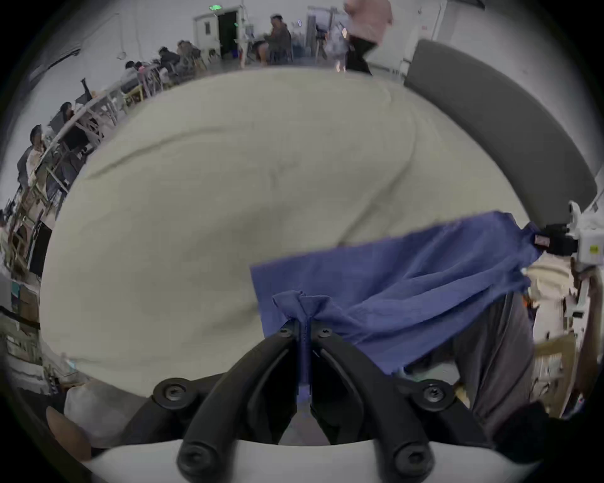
the surface at (417, 164) minus the surface at (330, 197) depth: 0.071 m
depth to the surface at (408, 125): 0.443 m
farther from viewpoint the surface at (186, 150) vs the surface at (312, 118): the surface at (312, 118)
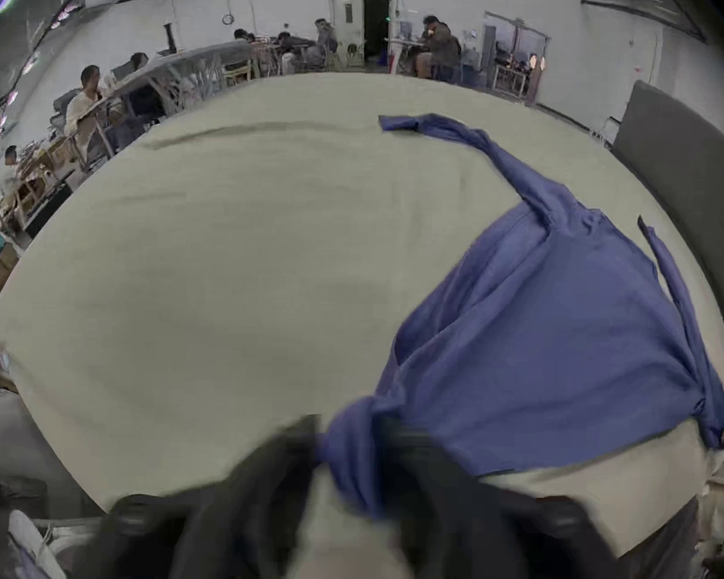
the surface at (335, 105) minus the surface at (354, 216) depth: 0.243 m
depth to the surface at (369, 280): 0.197 m
farther from viewpoint the surface at (195, 131) vs the surface at (121, 259): the surface at (195, 131)
